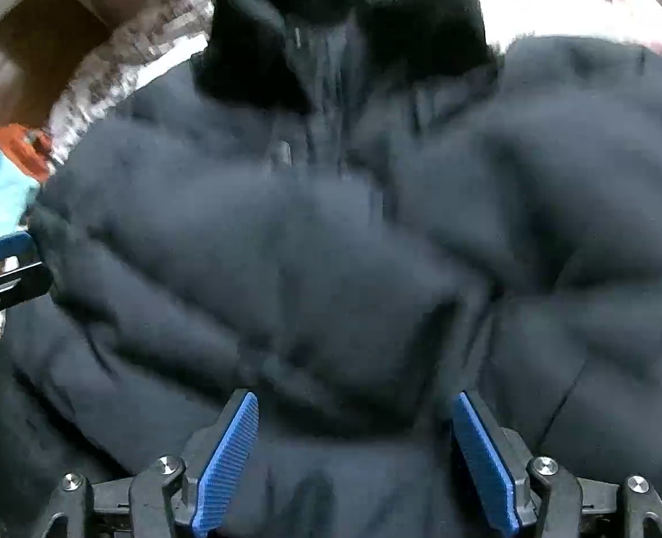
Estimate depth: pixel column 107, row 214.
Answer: I'd estimate 183 millimetres.
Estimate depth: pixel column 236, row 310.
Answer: I'd estimate 148 millimetres.
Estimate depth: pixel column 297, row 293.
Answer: I'd estimate 147 millimetres.
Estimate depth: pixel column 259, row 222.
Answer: I'd estimate 156 millimetres.
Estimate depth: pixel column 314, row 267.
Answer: I'd estimate 148 millimetres.
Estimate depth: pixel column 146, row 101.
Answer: I'd estimate 254 millimetres.
